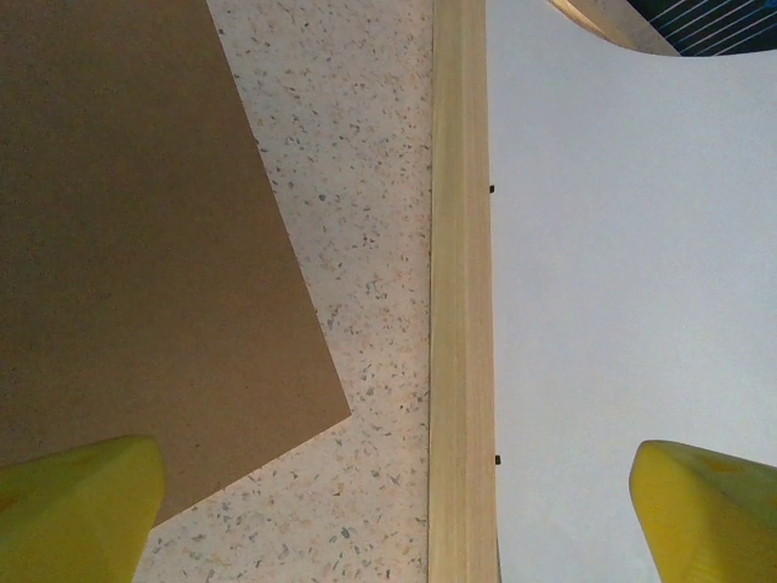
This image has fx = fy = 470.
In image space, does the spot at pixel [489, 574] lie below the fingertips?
yes
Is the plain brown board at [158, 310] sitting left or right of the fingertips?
left
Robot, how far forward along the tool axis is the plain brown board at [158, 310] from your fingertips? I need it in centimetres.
about 7.4 cm
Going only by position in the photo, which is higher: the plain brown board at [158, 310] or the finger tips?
the plain brown board at [158, 310]
